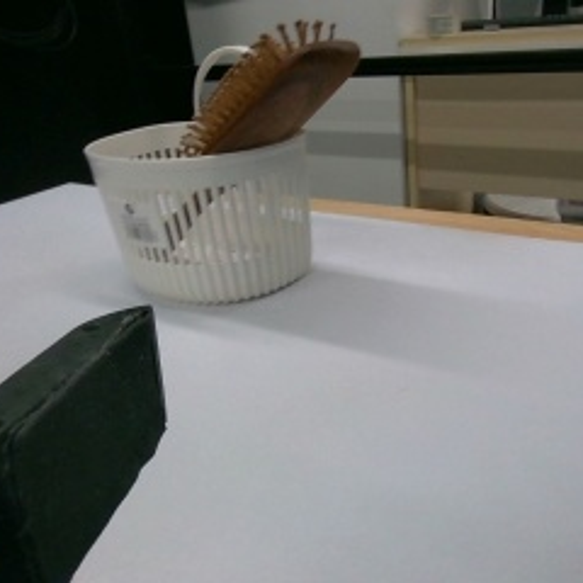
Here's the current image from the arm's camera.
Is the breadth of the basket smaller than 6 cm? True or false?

False

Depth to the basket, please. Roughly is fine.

Approx. 32 cm

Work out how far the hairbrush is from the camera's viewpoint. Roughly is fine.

Approx. 28 cm

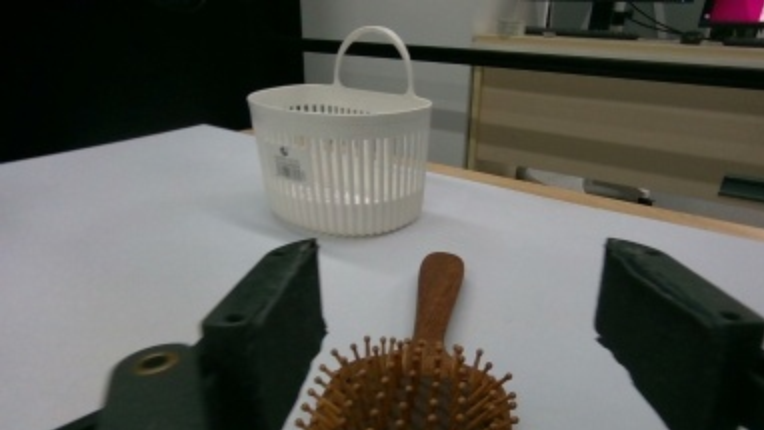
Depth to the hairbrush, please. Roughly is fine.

Approx. 15 cm

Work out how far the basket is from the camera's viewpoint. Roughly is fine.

Approx. 31 cm

